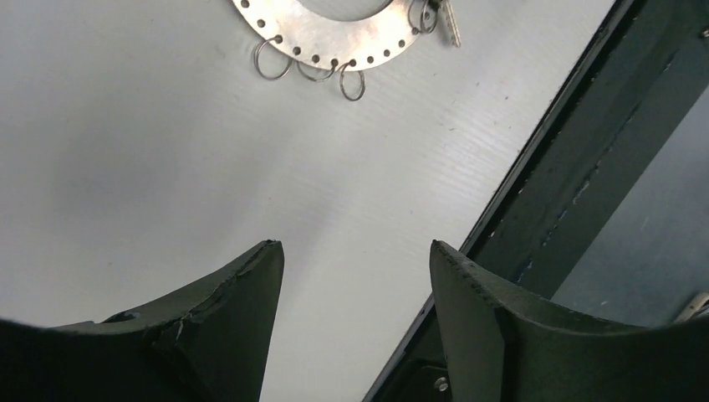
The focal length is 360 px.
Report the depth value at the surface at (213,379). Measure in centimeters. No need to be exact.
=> About 8 centimeters from the camera.
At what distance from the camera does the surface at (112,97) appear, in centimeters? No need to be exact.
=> That's 19 centimeters.
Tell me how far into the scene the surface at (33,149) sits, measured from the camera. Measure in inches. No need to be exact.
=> Roughly 7 inches.
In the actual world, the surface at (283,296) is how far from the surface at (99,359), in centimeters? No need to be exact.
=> roughly 23 centimeters
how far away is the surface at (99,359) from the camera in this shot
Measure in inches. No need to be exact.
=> That's 2 inches.
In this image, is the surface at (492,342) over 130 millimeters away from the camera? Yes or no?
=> no
